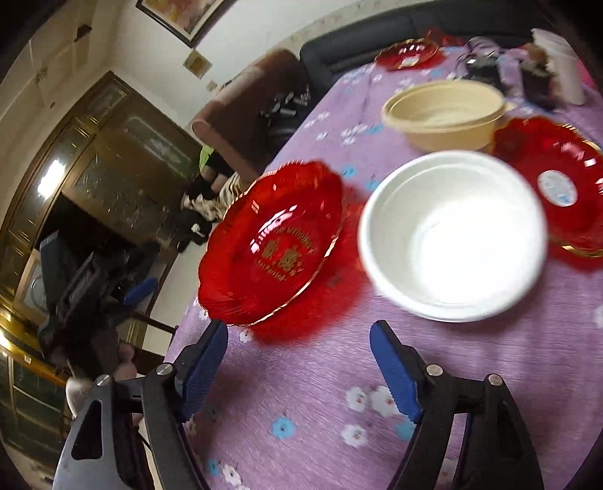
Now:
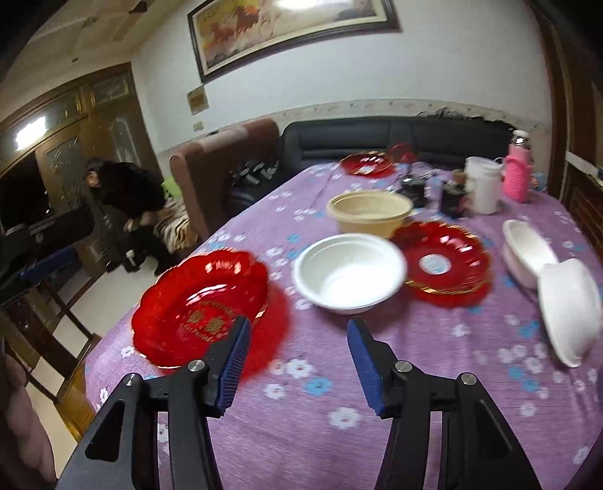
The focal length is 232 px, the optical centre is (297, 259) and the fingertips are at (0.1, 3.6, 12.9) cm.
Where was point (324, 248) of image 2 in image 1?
[401, 185]
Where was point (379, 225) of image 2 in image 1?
[467, 131]
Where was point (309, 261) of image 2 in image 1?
[383, 211]
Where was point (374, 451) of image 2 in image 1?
out of view
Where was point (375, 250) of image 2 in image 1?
[483, 176]
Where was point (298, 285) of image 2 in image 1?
[368, 265]
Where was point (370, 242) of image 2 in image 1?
[473, 163]
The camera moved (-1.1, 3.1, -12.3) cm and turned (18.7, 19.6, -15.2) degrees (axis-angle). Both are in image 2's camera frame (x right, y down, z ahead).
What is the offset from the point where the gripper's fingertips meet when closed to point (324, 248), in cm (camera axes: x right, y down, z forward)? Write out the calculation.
In image 1: (401, 185)
Lens distortion: too large to triangulate
Depth by eye ≈ 31.4 cm
Right of the camera = (x - centre x) * depth / focal length = (324 - 297) * 31.4 / 232 = 3.7 cm
Down from the camera = (y - centre y) * depth / focal length = (248 - 259) * 31.4 / 232 = -1.5 cm
Offset = (right, down, depth) - fingertips = (3.7, -1.5, 31.4) - (0.1, 3.6, 12.9) = (3.6, -5.1, 18.5) cm
Would the fingertips close on that exact spot? no
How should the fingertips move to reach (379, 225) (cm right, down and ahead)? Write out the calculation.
In image 1: (467, 131)
Lens distortion: too large to triangulate
Depth by eye ≈ 32.3 cm
Right of the camera ≈ 12.0 cm
Down from the camera ≈ -5.1 cm
Offset = (right, down, depth) - fingertips = (12.0, -5.1, 32.3) - (0.1, 3.6, 12.9) = (11.9, -8.7, 19.4) cm
Would the fingertips close on that exact spot? no
